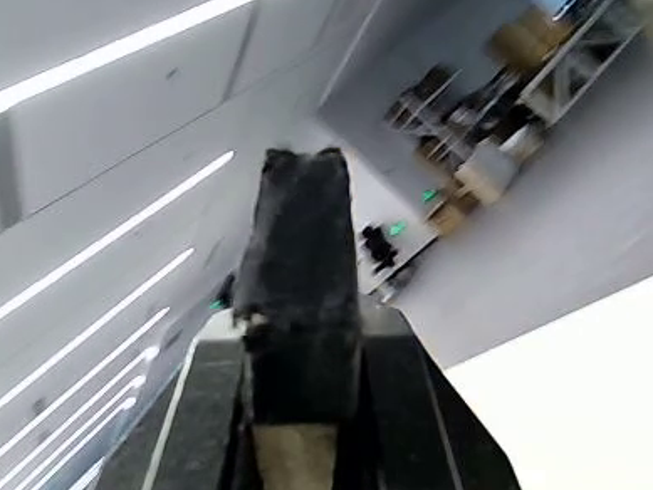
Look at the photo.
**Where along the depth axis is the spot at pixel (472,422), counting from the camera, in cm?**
6.5 cm.

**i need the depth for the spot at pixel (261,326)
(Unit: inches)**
2.4 in.

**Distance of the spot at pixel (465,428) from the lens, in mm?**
63 mm.

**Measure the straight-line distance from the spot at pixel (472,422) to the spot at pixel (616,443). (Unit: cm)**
36.7 cm.

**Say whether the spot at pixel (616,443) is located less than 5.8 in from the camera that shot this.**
No.

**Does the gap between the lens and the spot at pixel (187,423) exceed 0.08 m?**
No.

